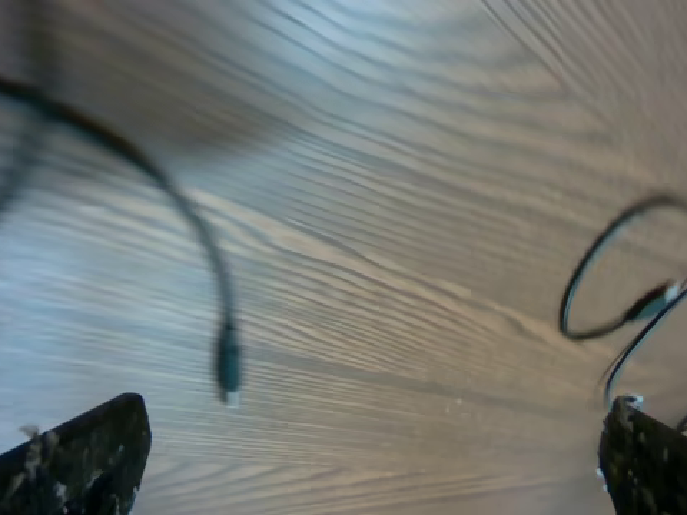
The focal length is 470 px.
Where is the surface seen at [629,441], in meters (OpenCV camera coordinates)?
(0.053, 0.034, 0.082)

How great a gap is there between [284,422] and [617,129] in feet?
0.856

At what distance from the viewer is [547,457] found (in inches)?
17.88

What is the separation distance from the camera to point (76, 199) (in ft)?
0.595

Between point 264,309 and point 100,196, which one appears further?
point 264,309

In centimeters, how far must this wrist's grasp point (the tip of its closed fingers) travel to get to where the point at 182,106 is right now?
13.7

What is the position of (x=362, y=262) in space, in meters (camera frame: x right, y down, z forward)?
(0.010, 0.003, 0.241)

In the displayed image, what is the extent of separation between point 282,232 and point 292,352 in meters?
0.076

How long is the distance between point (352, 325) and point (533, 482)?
353mm

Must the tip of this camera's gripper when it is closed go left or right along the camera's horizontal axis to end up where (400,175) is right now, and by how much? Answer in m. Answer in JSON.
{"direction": "right", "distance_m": 0.020}

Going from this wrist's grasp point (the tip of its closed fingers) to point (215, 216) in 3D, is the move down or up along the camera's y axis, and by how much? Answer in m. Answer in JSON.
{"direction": "up", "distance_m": 0.051}

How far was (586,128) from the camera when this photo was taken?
0.795 ft

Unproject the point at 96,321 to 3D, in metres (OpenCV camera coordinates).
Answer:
(-0.107, 0.028, 0.210)

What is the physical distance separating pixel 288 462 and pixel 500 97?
257 millimetres

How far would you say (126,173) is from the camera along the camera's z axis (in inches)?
7.16

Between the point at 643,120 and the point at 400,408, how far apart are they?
23.7 cm

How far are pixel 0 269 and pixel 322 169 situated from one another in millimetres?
130

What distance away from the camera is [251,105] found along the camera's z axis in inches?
7.21

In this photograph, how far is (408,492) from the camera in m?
0.389

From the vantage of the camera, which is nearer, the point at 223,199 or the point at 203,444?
the point at 223,199

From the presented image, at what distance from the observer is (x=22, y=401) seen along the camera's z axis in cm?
21.9

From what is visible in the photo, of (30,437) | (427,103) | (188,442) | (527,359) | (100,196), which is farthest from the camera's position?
(527,359)

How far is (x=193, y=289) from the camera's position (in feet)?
0.714

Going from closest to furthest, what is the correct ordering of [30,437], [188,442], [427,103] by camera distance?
[427,103]
[30,437]
[188,442]

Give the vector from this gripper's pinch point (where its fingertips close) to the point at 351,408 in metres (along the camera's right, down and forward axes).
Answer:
(-0.001, 0.064, 0.207)

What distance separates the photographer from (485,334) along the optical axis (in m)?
0.309

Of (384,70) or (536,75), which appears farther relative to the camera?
(536,75)
